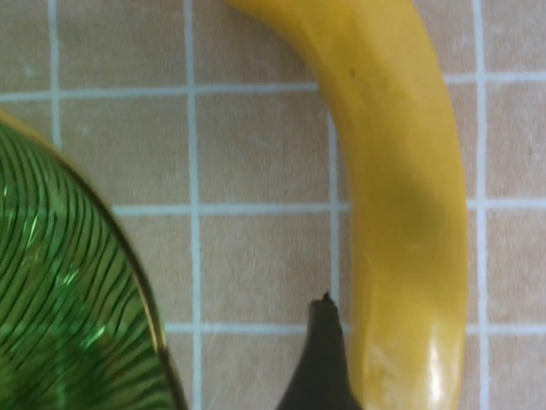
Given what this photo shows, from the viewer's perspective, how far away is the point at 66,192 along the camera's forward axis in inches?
6.38

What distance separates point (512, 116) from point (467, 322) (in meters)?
0.07

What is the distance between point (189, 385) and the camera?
0.582ft

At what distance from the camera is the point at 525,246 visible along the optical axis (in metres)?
0.18

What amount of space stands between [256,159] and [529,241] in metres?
0.10

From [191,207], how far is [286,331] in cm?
5.4

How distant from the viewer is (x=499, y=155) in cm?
17.7

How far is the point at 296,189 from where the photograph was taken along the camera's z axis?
179 millimetres

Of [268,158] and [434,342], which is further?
[268,158]

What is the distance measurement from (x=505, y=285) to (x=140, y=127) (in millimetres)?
135

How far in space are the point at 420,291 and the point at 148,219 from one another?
0.303 ft

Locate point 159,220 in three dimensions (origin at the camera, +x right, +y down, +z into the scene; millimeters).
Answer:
(-40, 5, 178)

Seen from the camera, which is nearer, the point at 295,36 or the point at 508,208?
the point at 295,36

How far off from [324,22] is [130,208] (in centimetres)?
8.9

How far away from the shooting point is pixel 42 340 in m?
0.17

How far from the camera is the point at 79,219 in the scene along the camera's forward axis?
16.2 cm

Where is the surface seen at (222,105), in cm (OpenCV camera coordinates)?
(-1.8, -3.5, 18.0)

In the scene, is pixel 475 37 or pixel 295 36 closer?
pixel 295 36

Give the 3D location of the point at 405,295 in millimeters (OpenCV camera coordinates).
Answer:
(38, 26, 149)

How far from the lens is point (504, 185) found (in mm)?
177

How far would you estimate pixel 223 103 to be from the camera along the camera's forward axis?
18.0 centimetres
